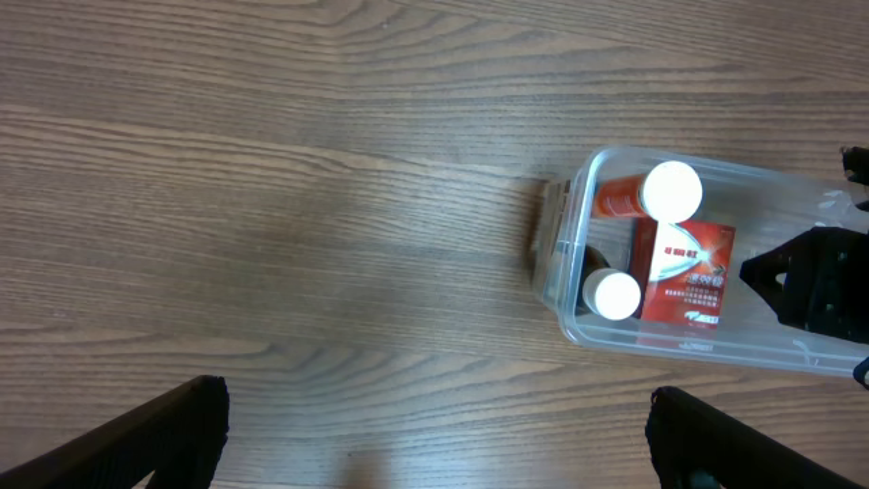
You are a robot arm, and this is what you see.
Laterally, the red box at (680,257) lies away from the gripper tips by 20 centimeters right.
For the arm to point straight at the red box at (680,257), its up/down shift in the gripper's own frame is 9 centimeters down.
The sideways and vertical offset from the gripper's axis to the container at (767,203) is 31 centimeters right and 7 centimeters down.
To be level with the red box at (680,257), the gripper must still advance 24 centimeters.
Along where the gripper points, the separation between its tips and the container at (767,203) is 31 centimeters.
